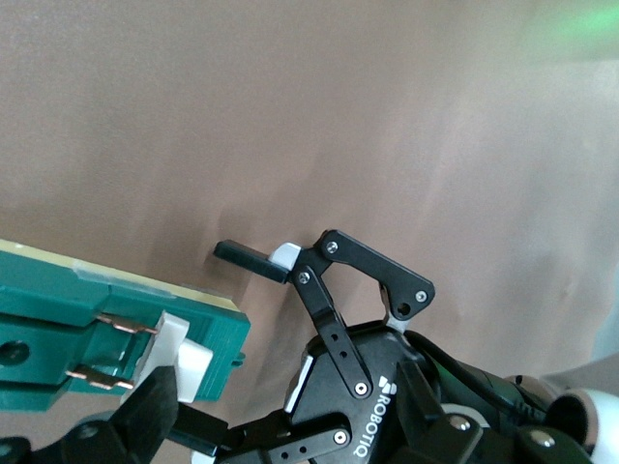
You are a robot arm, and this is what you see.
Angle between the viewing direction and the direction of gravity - 34°
